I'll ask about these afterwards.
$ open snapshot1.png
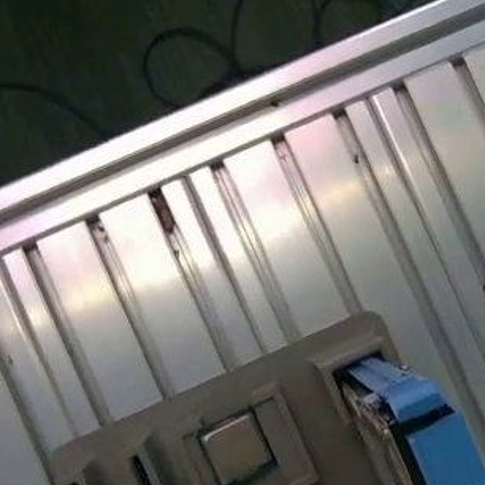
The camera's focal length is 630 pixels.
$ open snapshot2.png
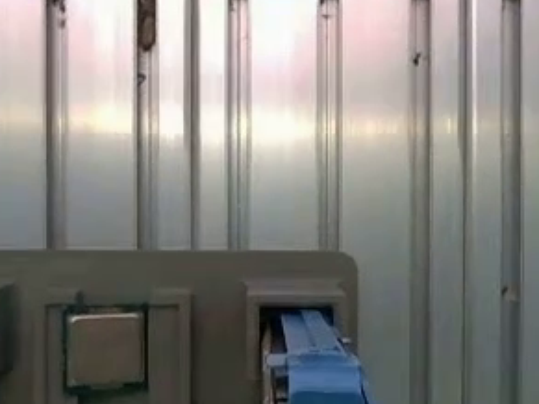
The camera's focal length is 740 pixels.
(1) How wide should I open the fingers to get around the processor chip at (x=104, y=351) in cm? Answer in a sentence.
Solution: The true width of the processor chip at (x=104, y=351) is 3.3 centimetres.
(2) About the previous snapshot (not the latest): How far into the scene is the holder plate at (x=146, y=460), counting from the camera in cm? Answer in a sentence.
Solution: The camera's distance to the holder plate at (x=146, y=460) comes out to 33.4 centimetres.
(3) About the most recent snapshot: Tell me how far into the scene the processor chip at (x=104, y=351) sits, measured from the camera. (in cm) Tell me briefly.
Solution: The processor chip at (x=104, y=351) sits 30.5 centimetres from the camera.
